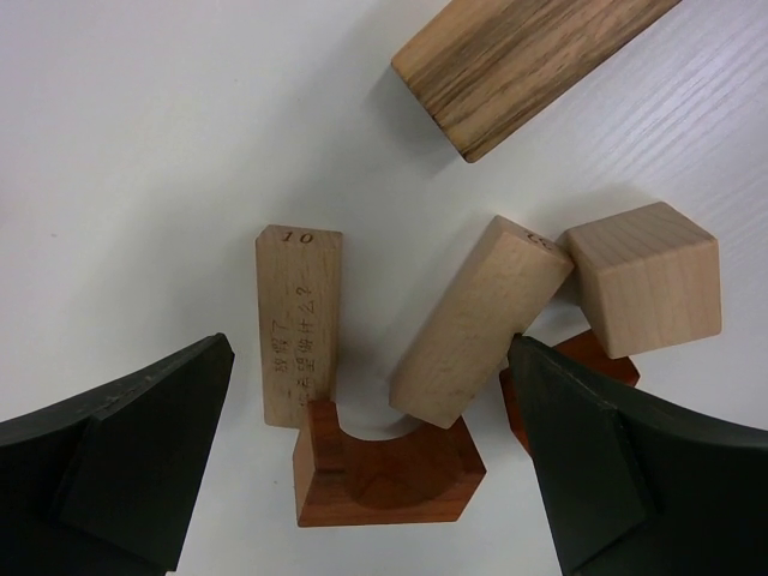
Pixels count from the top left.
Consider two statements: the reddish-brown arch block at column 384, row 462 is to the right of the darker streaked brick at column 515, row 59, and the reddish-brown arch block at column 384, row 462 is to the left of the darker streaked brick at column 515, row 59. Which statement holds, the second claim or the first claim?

the second claim

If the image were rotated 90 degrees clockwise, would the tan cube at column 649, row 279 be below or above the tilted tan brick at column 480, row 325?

below

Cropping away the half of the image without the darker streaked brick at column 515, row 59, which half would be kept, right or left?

right

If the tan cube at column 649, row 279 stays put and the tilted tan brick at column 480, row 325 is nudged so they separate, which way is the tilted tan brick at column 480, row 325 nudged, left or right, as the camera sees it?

left

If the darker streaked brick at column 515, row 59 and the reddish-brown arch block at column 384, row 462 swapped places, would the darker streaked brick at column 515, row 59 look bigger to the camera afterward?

no

